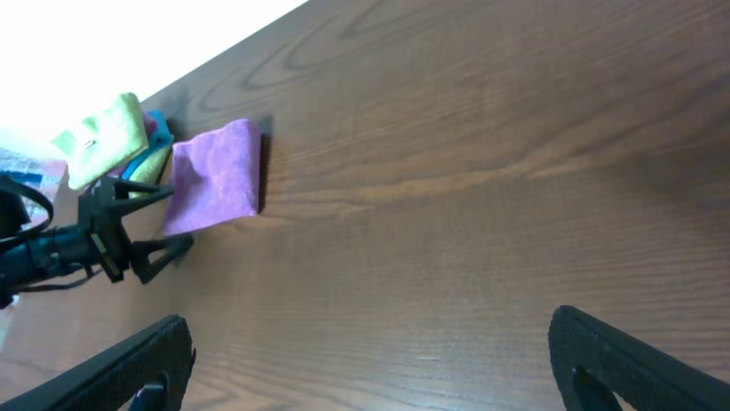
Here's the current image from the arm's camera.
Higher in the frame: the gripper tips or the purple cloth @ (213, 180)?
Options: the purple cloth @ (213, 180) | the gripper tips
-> the purple cloth @ (213, 180)
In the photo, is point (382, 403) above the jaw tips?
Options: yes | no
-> no
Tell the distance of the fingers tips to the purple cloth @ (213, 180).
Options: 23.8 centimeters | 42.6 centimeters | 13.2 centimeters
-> 42.6 centimeters
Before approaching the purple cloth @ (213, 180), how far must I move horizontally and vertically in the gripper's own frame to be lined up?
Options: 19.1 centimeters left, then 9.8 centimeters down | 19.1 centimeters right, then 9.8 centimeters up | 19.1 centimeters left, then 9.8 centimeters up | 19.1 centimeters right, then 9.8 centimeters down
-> 19.1 centimeters left, then 9.8 centimeters down
